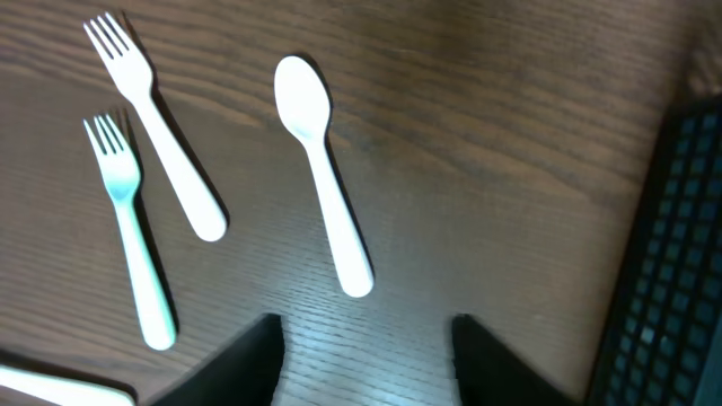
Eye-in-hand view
1. How much more must the gripper move forward for its fingers to be level with the white fork @ (158, 134)? Round it.
The white fork @ (158, 134) is 0.17 metres ahead.
2. Straight-line distance, gripper fingertips to the white spoon? Round it.
0.16 metres, roughly.
3. Please estimate the fingertips' distance from the pale green fork @ (129, 236). Round it.
Approximately 0.22 metres.
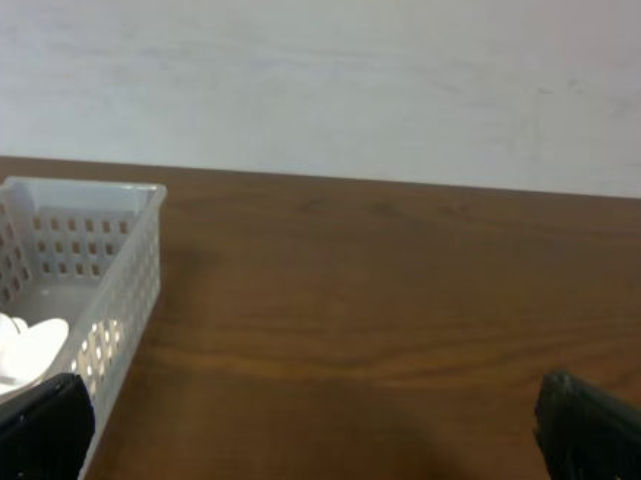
4. How much more must the gripper move forward for its fingers to be level with the white basket @ (15, 283)? Round it.
The white basket @ (15, 283) is 0.25 metres ahead.
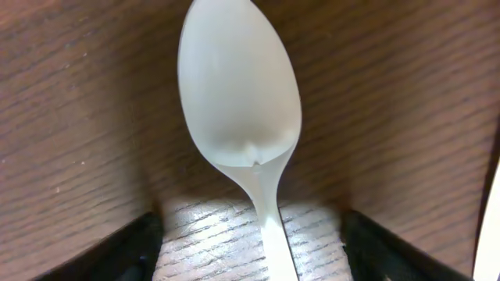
5. How much more must the gripper move forward for its fingers to be level with the white spoon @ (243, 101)? Round it.
The white spoon is 0.01 metres ahead.
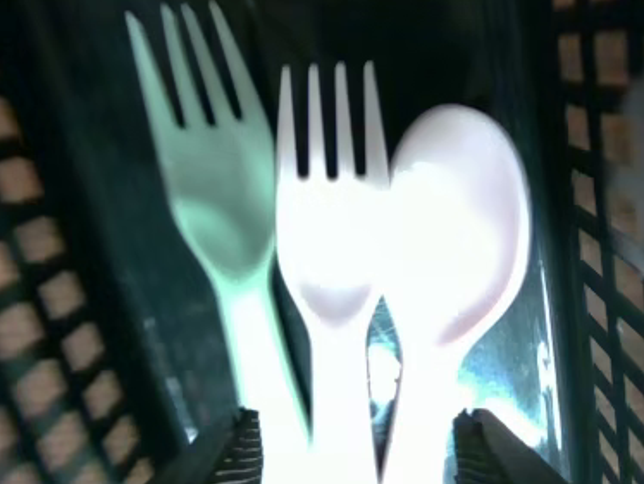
6. How much more must the gripper move forward for its fingers to be level with the spoon @ (460, 240)? Round it.
The spoon @ (460, 240) is 0.03 metres ahead.
